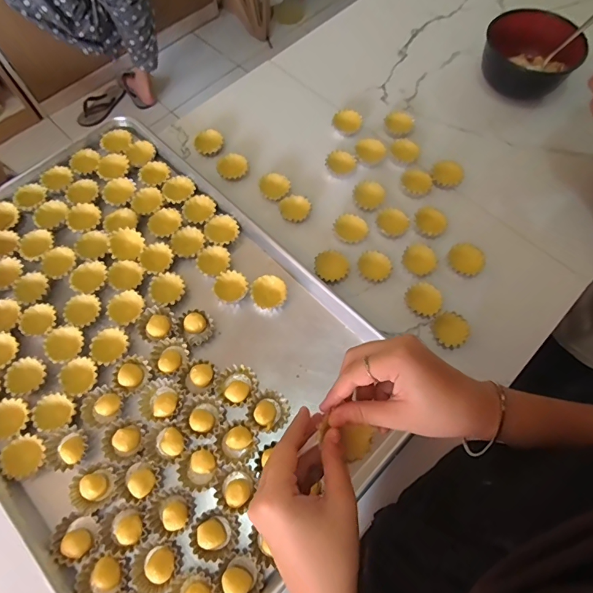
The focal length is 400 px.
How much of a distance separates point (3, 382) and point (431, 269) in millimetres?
525

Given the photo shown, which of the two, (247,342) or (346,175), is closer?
(247,342)

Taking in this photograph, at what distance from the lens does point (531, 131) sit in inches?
23.61

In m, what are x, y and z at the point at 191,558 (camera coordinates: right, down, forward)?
(-0.105, 0.262, 0.397)

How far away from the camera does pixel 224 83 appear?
6.160 feet

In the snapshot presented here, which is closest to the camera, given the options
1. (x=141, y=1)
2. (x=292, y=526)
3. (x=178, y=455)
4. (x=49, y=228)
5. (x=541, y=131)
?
(x=292, y=526)

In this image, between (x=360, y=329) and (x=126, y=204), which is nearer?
(x=360, y=329)

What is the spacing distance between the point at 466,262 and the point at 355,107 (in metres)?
0.333

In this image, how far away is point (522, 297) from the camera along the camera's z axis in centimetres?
49.9

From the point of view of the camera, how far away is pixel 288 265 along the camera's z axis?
0.507 meters

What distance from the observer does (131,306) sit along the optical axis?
484 mm

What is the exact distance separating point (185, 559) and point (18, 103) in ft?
6.174

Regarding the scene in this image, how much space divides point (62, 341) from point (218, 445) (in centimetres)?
22.5

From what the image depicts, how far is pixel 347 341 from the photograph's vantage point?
1.551ft

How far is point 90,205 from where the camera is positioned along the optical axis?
0.546 meters

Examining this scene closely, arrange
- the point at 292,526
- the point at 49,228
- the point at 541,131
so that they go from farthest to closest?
the point at 541,131
the point at 49,228
the point at 292,526

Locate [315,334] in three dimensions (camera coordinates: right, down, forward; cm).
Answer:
(2.4, 4.6, 48.3)

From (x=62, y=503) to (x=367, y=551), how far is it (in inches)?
12.70

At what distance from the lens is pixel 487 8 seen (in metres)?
0.738

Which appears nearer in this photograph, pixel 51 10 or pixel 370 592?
pixel 370 592

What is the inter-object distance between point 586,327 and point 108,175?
714 millimetres

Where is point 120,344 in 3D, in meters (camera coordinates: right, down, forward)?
(-0.207, 0.056, 0.465)

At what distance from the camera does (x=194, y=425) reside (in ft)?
1.415
